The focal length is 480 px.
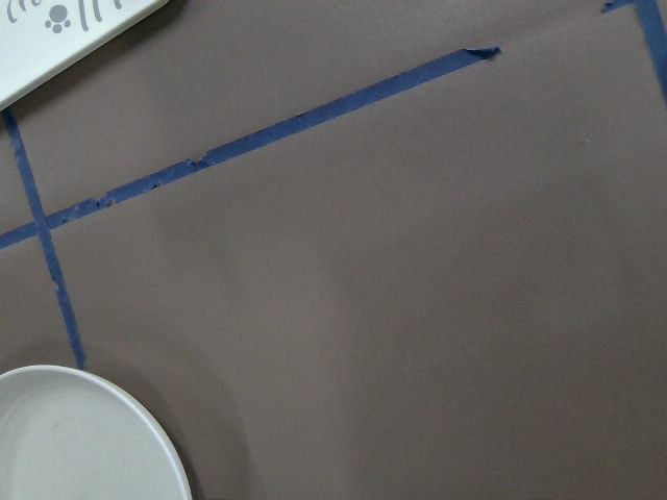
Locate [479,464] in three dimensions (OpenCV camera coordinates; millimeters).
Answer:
(85, 126, 281)

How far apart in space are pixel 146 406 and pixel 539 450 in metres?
0.253

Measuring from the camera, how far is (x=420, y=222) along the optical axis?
0.922ft

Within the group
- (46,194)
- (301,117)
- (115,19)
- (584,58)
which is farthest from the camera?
(46,194)

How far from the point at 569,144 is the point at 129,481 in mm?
354

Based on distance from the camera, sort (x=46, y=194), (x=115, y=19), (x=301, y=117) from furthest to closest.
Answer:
(x=46, y=194)
(x=115, y=19)
(x=301, y=117)

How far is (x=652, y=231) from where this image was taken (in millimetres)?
252

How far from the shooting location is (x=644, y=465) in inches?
10.24

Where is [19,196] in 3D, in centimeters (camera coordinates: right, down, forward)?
(-22.9, -3.8, 34.9)

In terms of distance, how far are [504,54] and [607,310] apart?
0.150 meters

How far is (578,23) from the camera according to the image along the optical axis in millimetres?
255

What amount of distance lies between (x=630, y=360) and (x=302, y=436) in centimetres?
19.5

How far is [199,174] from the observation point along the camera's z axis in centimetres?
31.3

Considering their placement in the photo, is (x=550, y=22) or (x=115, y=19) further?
(x=115, y=19)

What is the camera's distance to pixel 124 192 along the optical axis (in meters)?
0.327

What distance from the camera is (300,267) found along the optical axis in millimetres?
300

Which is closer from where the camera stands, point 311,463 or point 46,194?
point 311,463

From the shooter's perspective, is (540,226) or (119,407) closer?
(540,226)

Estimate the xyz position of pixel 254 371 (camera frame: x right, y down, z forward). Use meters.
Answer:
(-0.052, 0.080, 0.312)

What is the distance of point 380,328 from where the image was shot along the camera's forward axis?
0.953 feet

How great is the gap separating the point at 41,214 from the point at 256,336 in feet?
0.601

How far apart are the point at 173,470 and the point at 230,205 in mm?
167

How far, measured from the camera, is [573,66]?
25.7cm
